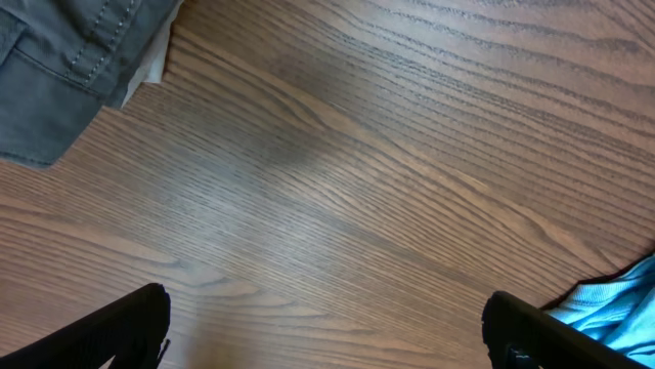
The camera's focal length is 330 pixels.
Query: Next target the grey garment at (74, 41): what gripper-frame move gets the fingertips there? In centimeters, please. Count left and up and forward as positive.
Result: +9.1, +6.7, +5.9
